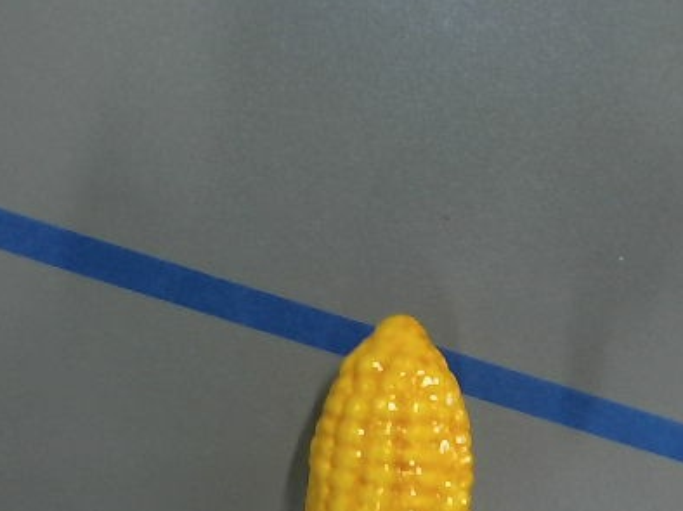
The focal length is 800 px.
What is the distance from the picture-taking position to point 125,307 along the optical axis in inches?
7.83

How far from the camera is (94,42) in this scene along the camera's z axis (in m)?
0.195

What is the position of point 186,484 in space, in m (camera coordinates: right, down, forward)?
(-0.040, 0.059, 0.202)

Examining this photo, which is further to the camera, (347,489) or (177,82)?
(177,82)

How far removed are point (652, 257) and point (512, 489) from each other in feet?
0.227

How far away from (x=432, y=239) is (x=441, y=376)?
0.128 ft

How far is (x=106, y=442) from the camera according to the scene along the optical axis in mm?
201

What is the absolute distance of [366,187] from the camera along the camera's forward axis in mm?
199

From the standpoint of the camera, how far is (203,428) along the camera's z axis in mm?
201

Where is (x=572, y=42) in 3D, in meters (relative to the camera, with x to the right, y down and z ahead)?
(0.057, -0.052, 0.199)

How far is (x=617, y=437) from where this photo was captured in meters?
0.205

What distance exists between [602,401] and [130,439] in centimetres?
12.1

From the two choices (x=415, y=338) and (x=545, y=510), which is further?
(x=545, y=510)

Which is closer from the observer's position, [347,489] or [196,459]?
[347,489]

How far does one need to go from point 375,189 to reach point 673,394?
93mm

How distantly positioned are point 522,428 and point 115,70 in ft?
0.445

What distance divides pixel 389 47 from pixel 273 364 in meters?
0.084

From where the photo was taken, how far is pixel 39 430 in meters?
0.200

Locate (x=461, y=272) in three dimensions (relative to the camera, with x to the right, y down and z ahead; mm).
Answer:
(30, 4, 201)

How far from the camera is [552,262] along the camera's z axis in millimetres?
202

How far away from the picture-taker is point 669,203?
0.664ft
